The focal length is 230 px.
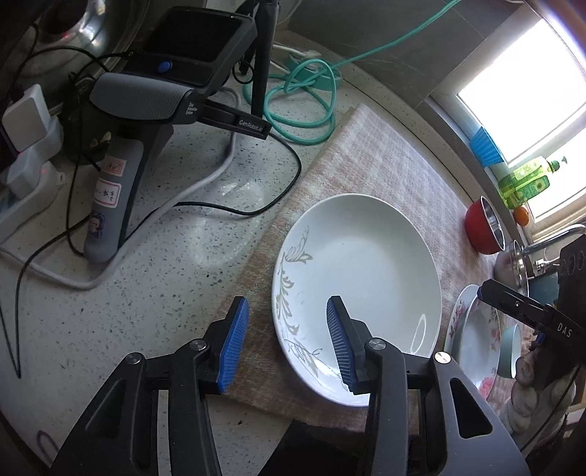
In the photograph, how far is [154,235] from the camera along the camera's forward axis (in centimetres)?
17.1

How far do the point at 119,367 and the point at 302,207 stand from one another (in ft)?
0.581

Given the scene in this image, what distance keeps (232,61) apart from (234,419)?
28.3 cm

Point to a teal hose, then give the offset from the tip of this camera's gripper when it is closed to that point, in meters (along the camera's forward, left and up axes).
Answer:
(303, 98), offset (0.186, -0.025, 0.273)

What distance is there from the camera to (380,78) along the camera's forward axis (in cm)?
37.6

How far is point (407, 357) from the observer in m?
0.072

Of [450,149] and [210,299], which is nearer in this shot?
[210,299]

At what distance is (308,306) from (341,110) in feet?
1.125

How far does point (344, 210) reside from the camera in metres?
0.189

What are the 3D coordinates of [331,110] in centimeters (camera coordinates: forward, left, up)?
(29.8, -6.5, 20.4)

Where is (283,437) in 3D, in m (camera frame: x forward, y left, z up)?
(0.145, 0.005, -0.173)

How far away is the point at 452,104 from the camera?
0.399 metres

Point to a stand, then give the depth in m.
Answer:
[146, 106], 0.094 m

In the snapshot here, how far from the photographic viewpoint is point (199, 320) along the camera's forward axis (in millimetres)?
164

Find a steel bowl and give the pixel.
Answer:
[513,264]

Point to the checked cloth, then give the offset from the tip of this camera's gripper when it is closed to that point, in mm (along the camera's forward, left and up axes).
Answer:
(388,171), offset (140, -133, 131)

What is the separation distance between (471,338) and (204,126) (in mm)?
436

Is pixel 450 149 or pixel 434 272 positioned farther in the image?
pixel 450 149

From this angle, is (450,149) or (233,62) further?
(450,149)

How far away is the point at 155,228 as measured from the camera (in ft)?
0.569

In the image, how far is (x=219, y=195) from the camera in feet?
0.679

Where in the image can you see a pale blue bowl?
(511, 351)
